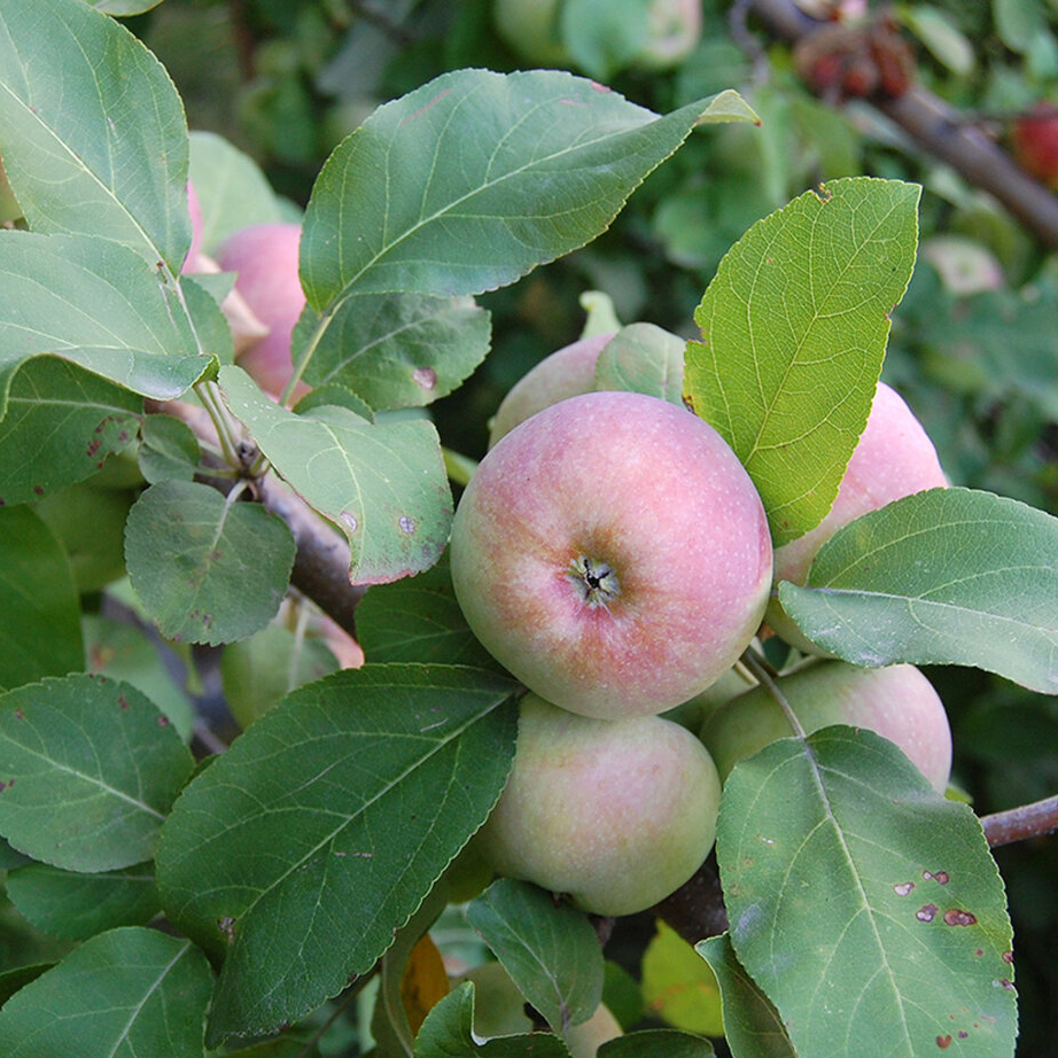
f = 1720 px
Input: Jaw opening for the green leaf at pixel column 479, row 180? Report lengths in cm. A rough figure will do. Answer in a sentence.
Output: Edge to edge, the green leaf at pixel column 479, row 180 spans 5 cm.
Input: Give your best guess for how wide the sunlit leaf at pixel column 331, row 829 is. Report lengths in cm. A rough figure will do. Answer in a sentence.
Output: The width across the sunlit leaf at pixel column 331, row 829 works out to 5 cm.
Input: camera to the sunlit leaf at pixel column 331, row 829 distance pls
Report lengths in cm. A rough figure will do. Answer in a sentence.
Output: Measured from the camera, the sunlit leaf at pixel column 331, row 829 is 35 cm away.
Input: How long is the green leaf at pixel column 479, row 180, as best you can tell? Report lengths in cm. A rough figure will do. Answer in a sentence.
Output: Taking its longest dimension, the green leaf at pixel column 479, row 180 measures about 10 cm.
